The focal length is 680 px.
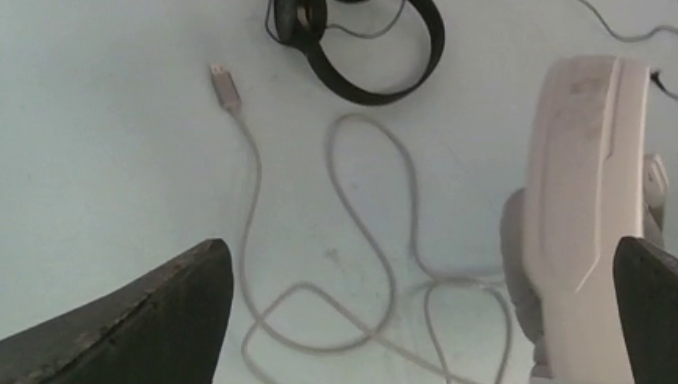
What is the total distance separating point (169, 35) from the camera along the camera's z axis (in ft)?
2.162

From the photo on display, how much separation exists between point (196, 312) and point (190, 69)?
547 mm

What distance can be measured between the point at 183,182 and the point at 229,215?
48mm

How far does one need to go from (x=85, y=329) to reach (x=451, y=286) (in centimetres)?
53.1

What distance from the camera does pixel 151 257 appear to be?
0.563 meters

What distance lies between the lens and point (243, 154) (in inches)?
24.44

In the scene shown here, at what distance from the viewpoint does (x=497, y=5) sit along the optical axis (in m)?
0.777

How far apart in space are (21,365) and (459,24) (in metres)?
0.719

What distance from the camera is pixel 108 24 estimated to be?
65.0 cm

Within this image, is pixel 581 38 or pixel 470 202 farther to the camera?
pixel 581 38

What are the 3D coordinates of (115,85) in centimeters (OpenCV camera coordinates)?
(-19.5, -9.5, 62.5)

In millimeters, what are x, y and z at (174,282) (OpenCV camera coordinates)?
(-27, 15, 119)

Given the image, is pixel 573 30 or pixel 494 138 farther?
pixel 573 30

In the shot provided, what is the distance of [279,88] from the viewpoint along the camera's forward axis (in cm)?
65.9

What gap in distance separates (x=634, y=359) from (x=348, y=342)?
450 mm

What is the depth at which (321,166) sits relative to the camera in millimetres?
631

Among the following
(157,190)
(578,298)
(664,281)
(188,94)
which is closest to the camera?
(664,281)

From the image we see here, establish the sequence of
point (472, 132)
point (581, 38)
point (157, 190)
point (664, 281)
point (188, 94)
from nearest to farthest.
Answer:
point (664, 281)
point (157, 190)
point (188, 94)
point (472, 132)
point (581, 38)

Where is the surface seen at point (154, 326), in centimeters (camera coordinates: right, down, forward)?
(-2.8, 2.1, 11.1)

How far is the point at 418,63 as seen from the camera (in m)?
0.706

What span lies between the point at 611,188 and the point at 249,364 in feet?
1.207

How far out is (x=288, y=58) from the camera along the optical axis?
67.6 cm
